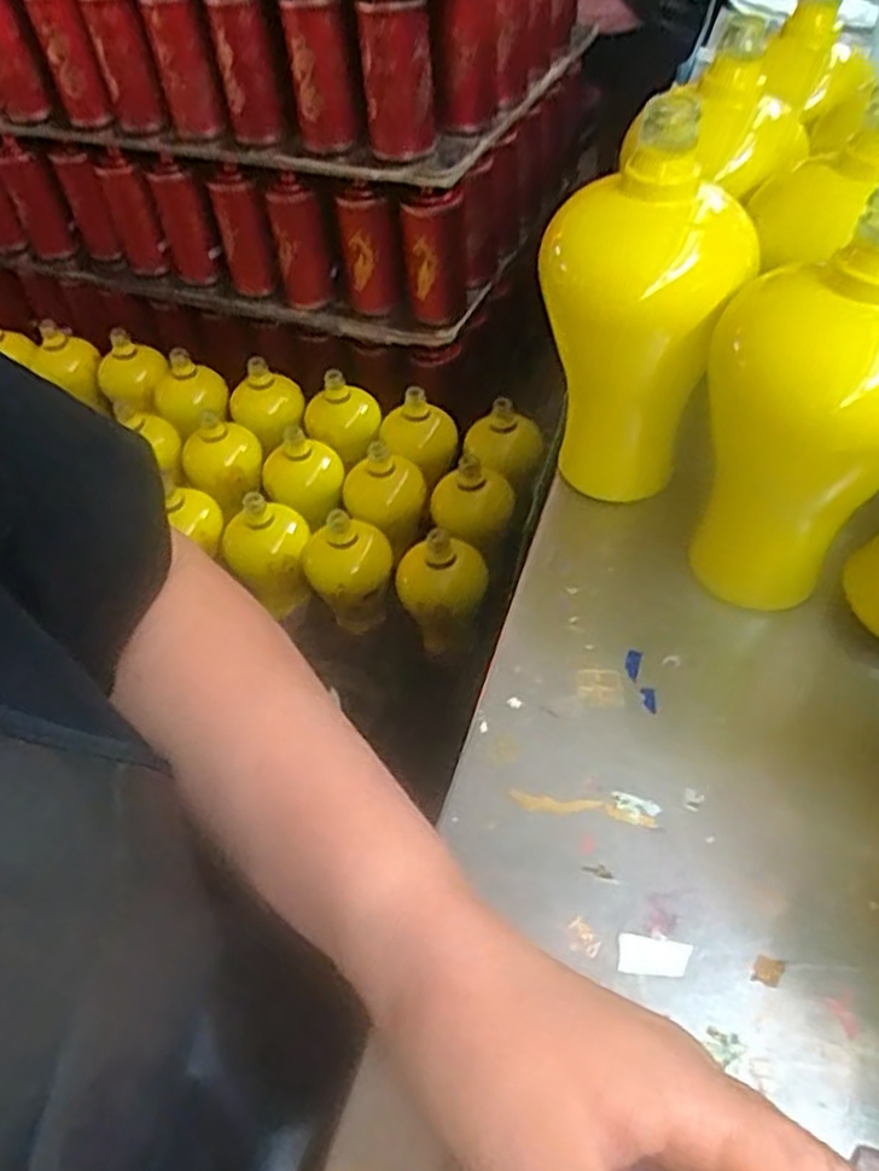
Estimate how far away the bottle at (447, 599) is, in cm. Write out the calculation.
Endpoints: (477, 548), (425, 648)
Physical size ≈ 14.2 cm
Apparent size = √((477 − 425)² + (648 − 548)²) = 113 px
Focal length ≈ 830 px
Depth = focal length × physical size ÷ apparent size = 830 × 14.2 ÷ 113 = 104.3 cm
